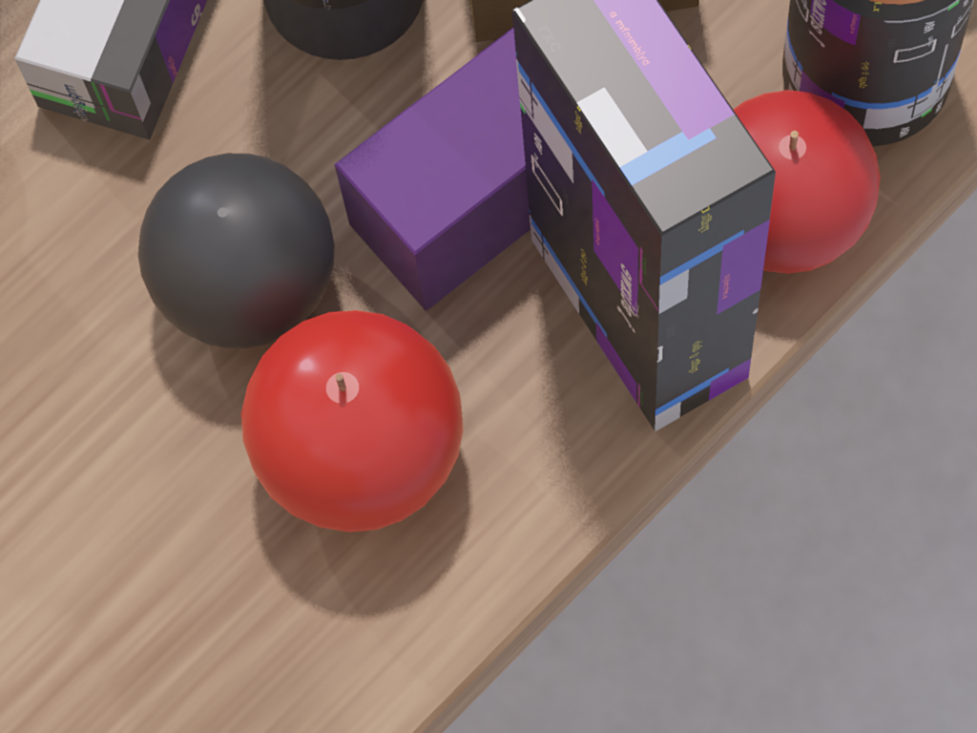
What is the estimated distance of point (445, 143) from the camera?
2.934 feet

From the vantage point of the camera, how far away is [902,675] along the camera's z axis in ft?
5.884

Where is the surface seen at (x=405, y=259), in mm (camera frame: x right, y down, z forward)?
(-28, -36, 900)

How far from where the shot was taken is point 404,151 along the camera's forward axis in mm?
894

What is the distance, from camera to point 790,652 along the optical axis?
180.2 centimetres

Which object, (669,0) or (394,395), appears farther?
(669,0)

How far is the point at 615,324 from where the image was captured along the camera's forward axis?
876 millimetres

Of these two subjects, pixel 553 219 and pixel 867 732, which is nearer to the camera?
pixel 553 219

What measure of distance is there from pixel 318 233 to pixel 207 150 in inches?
3.37

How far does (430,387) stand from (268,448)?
5.6 centimetres

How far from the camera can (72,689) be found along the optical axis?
0.893 metres

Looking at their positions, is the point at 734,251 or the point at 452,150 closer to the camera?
the point at 734,251

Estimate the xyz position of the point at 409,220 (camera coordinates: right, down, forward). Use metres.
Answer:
(-0.026, -0.048, 0.885)

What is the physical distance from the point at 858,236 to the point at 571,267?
0.323 ft

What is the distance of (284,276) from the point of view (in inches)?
34.69

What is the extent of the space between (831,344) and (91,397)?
1022 mm

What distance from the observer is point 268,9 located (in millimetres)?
962

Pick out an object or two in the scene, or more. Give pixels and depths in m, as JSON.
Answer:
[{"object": "ball", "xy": [236, 250], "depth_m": 0.874}, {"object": "block", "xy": [444, 178], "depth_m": 0.890}]
